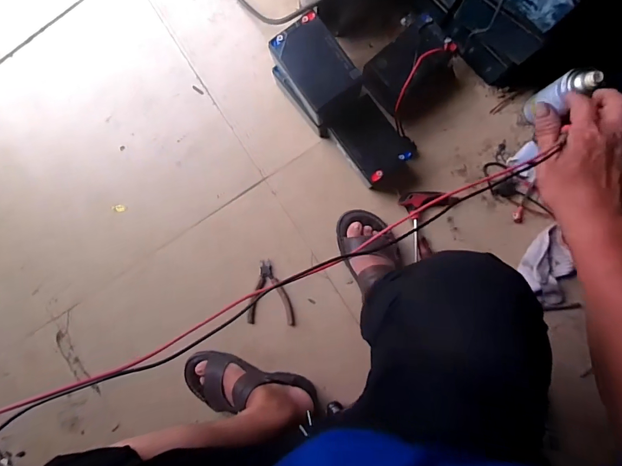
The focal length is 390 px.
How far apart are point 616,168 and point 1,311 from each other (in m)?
1.187

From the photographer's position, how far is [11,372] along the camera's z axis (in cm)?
89.1

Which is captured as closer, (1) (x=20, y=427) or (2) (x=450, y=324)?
(2) (x=450, y=324)

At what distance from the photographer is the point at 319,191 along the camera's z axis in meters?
0.859

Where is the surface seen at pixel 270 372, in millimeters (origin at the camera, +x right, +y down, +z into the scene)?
(-90, 306, 856)

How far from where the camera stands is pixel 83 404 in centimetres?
89.4

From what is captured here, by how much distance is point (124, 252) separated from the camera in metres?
0.911

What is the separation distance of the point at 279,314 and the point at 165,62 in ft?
2.041

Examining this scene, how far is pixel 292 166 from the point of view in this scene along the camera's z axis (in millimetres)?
861

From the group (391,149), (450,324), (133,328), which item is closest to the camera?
(450,324)

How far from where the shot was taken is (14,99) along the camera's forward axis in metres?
0.882

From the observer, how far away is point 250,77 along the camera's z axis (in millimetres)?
873

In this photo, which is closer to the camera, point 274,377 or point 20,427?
point 274,377

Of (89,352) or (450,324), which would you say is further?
(89,352)

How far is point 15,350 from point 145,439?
572 millimetres

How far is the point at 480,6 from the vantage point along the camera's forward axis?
0.671m

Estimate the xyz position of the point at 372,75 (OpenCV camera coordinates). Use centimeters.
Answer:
(11.7, -30.6, 75.9)

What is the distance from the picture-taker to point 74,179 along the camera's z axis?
35.71 inches

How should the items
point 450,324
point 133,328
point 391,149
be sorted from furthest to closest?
point 133,328 → point 391,149 → point 450,324

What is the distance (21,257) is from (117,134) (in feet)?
1.245

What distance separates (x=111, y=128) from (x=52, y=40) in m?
0.257

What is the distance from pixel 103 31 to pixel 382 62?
646 millimetres

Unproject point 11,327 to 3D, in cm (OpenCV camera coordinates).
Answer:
(-70.7, 22.4, 89.3)
